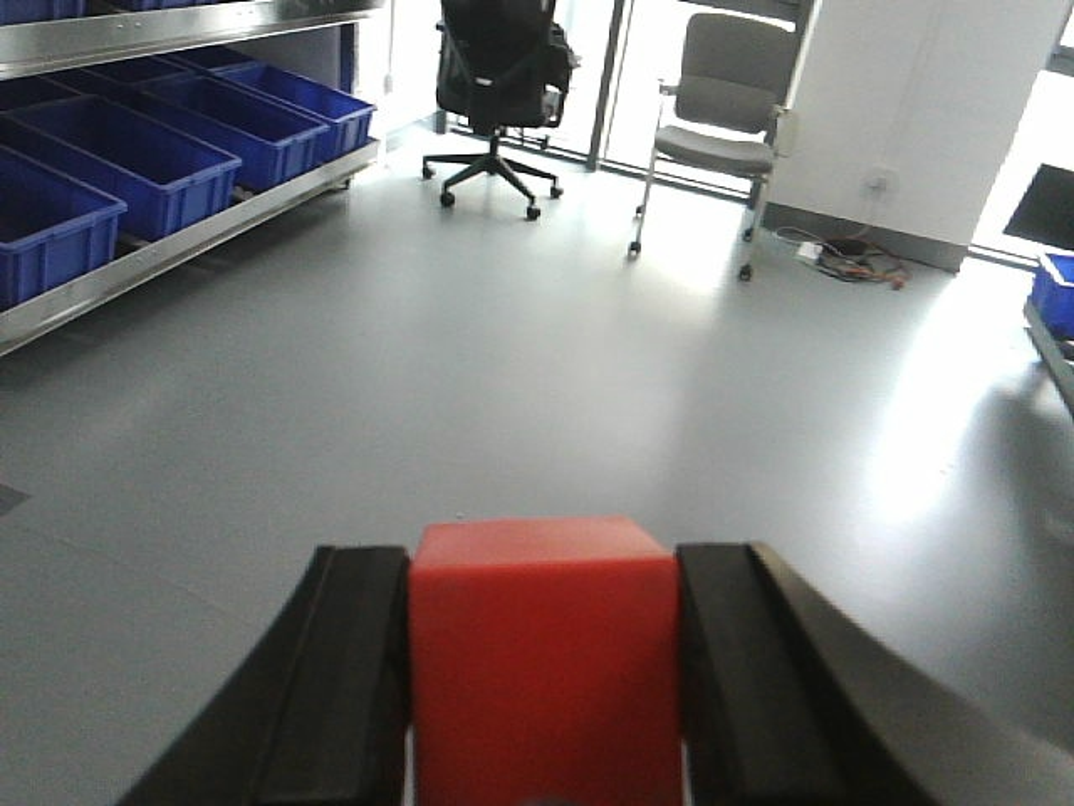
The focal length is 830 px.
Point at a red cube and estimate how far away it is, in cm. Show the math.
Location: (546, 620)
Edges: (414, 665), (675, 660)
Size in the image = √((675 − 414)² + (665 − 660)²) = 261 px
True size ≈ 3.2 cm
Depth = focal length × true size / size in the image = 830 × 3.2 / 261 = 10.2 cm
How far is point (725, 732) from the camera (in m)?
0.081
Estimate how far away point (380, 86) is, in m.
3.552
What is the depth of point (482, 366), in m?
2.279
